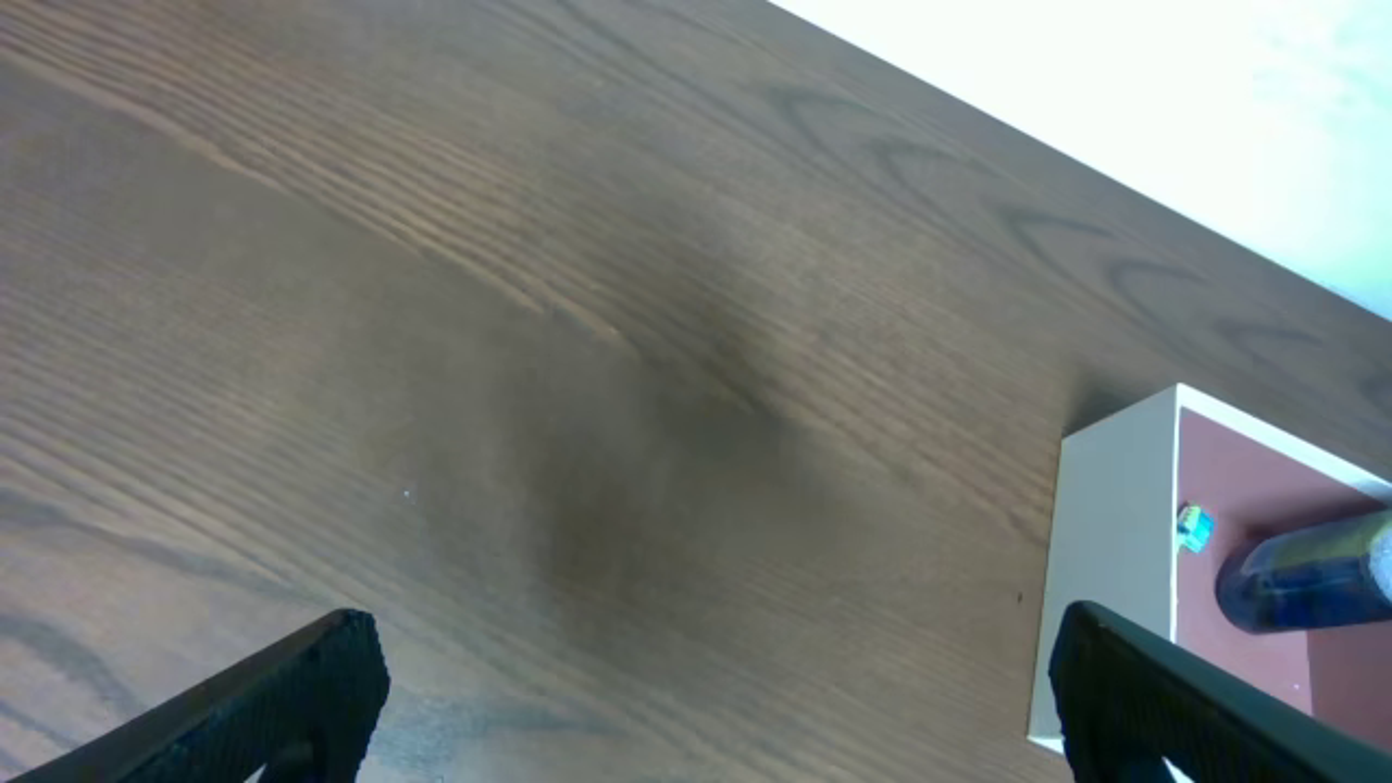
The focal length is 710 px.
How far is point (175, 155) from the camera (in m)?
0.384
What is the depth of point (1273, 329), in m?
0.560
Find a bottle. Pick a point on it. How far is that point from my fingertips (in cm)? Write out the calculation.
Where the fingertips would meet: at (695, 642), depth ≈ 9.5 cm
Bottle: at (1312, 579), depth ≈ 36.9 cm
Forward = object depth − fingertip depth = 36.9 − 9.5 = 27.4 cm
Right of the fingertips ≈ 32.3 cm
Down from the fingertips ≈ 6.5 cm
Distance = √(forward² + right² + down²) = √(27.4² + 32.3² + 6.5²) = 42.9 cm
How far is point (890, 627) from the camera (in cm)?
38.1
